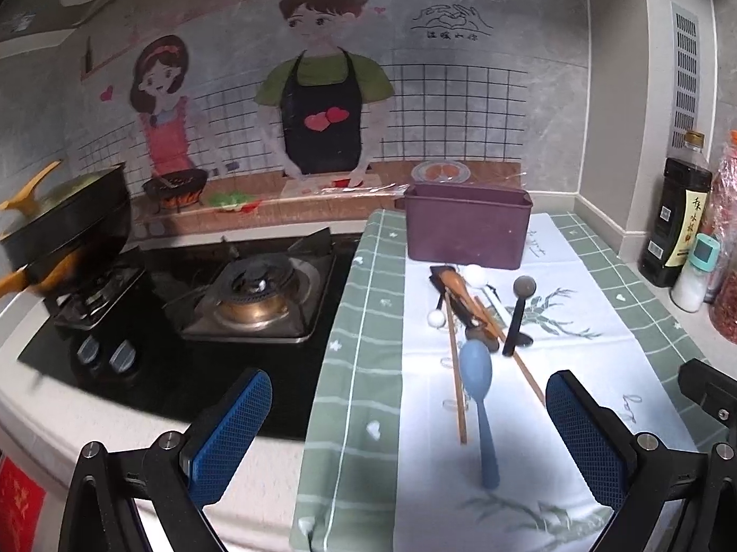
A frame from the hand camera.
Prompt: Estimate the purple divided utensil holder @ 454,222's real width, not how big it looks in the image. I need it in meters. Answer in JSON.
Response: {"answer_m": 0.178}

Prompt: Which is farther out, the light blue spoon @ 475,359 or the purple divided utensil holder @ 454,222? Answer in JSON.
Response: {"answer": "purple divided utensil holder"}

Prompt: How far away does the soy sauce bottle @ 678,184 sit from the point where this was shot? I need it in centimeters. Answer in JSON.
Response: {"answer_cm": 35.4}

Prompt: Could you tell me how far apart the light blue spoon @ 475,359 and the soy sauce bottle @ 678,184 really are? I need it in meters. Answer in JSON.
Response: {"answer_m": 0.410}

